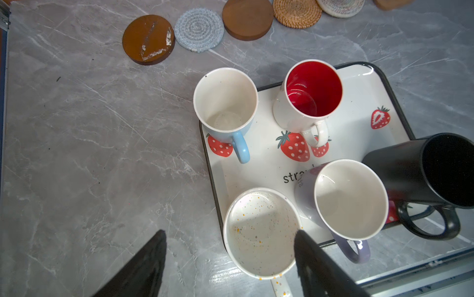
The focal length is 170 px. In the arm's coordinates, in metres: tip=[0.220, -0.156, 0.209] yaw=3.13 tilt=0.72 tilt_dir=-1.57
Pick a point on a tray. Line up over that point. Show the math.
Tray: pixel (358, 98)
Going straight down, the gripper lands at: (230, 217)
Offset right in the picture: about 0.244 m
Offset up in the picture: about 0.186 m
Picture right, in the arm's axes = (cos(yaw), sin(yaw)) = (cos(3.13), sin(3.13)) = (-1.000, 0.012)
Picture up, in the arm's axes = (-sin(yaw), cos(yaw)) = (-0.012, -1.000)
Move = offset right * picture right + offset up * picture up = 0.244 * (-1.000, 0.012) + 0.186 * (-0.012, -1.000) = (-0.246, -0.183) m
Target = tip + move = (0.220, -0.156) + (-0.246, -0.183) = (-0.026, -0.339) m
Distance to move = sqrt((-0.246)^2 + (-0.183)^2) = 0.307 m
Lined up already (within 0.02 m)? 0.307 >= 0.02, so no
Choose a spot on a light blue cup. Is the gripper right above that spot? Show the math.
Light blue cup: pixel (225, 100)
Going straight down, the gripper lands at: (230, 217)
Offset right in the picture: about -0.007 m
Offset up in the picture: about 0.166 m
Picture right, in the arm's axes = (cos(yaw), sin(yaw)) = (cos(3.13), sin(3.13)) = (-1.000, 0.012)
Picture up, in the arm's axes = (-sin(yaw), cos(yaw)) = (-0.012, -1.000)
Move = offset right * picture right + offset up * picture up = -0.007 * (-1.000, 0.012) + 0.166 * (-0.012, -1.000) = (0.005, -0.166) m
Target = tip + move = (0.220, -0.156) + (0.005, -0.166) = (0.225, -0.322) m
Distance to move = sqrt(0.005^2 + (-0.166)^2) = 0.166 m
Lined up (within 0.02 m)? 0.166 >= 0.02, so no
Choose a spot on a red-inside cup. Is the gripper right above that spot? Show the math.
Red-inside cup: pixel (314, 87)
Going straight down, the gripper lands at: (230, 217)
Offset right in the picture: about 0.142 m
Offset up in the picture: about 0.185 m
Picture right, in the arm's axes = (cos(yaw), sin(yaw)) = (cos(3.13), sin(3.13)) = (-1.000, 0.012)
Picture up, in the arm's axes = (-sin(yaw), cos(yaw)) = (-0.012, -1.000)
Move = offset right * picture right + offset up * picture up = 0.142 * (-1.000, 0.012) + 0.185 * (-0.012, -1.000) = (-0.144, -0.183) m
Target = tip + move = (0.220, -0.156) + (-0.144, -0.183) = (0.076, -0.339) m
Distance to move = sqrt((-0.144)^2 + (-0.183)^2) = 0.233 m
Lined up (within 0.02 m)? 0.233 >= 0.02, so no
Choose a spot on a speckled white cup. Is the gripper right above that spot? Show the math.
Speckled white cup: pixel (261, 221)
Going straight down, the gripper lands at: (230, 217)
Offset right in the picture: about 0.050 m
Offset up in the picture: about -0.015 m
Picture right, in the arm's axes = (cos(yaw), sin(yaw)) = (cos(3.13), sin(3.13)) = (-1.000, 0.012)
Picture up, in the arm's axes = (-sin(yaw), cos(yaw)) = (-0.012, -1.000)
Move = offset right * picture right + offset up * picture up = 0.050 * (-1.000, 0.012) + (-0.015) * (-0.012, -1.000) = (-0.050, 0.016) m
Target = tip + move = (0.220, -0.156) + (-0.050, 0.016) = (0.170, -0.140) m
Distance to move = sqrt((-0.050)^2 + 0.016^2) = 0.052 m
Lined up (within 0.02 m)? 0.052 >= 0.02, so no
